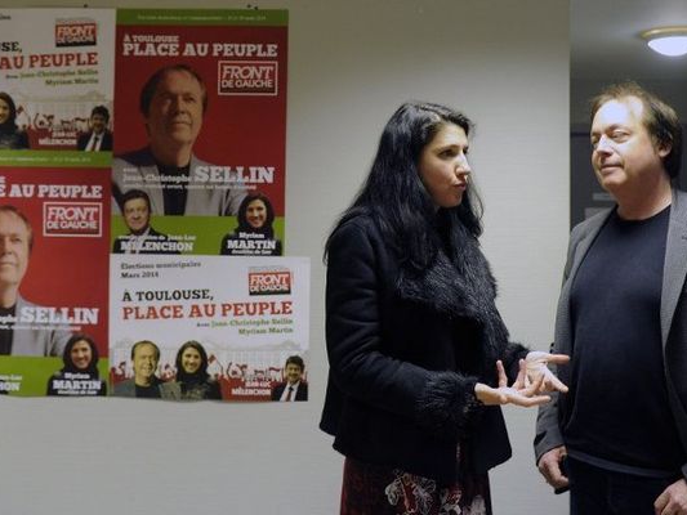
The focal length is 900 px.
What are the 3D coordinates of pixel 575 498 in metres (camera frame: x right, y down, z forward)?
(0.54, 0.56, 2.08)

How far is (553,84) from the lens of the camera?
3.19 meters

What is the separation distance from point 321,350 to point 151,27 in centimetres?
130

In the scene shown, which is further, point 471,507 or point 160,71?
point 160,71

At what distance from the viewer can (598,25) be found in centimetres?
409

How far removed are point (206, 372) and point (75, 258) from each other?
2.03 feet

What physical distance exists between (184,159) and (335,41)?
68 cm

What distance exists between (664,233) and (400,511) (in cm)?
85

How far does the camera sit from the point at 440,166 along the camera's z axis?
1.82 meters

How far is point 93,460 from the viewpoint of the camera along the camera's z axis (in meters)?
3.21

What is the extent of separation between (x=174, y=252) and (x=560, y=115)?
1449 mm

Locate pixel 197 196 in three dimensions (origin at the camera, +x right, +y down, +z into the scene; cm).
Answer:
(-51, -22, 318)

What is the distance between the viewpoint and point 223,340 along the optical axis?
125 inches

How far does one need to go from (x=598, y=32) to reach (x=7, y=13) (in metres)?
2.63

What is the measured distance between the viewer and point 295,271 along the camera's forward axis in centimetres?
318

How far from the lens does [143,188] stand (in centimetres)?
318

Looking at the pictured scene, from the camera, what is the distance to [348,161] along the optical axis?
321 centimetres

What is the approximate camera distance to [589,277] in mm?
2078

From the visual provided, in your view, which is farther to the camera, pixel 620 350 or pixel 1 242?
pixel 1 242

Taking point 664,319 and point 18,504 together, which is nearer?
point 664,319

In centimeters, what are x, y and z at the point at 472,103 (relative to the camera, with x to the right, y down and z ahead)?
(46, -55, 320)
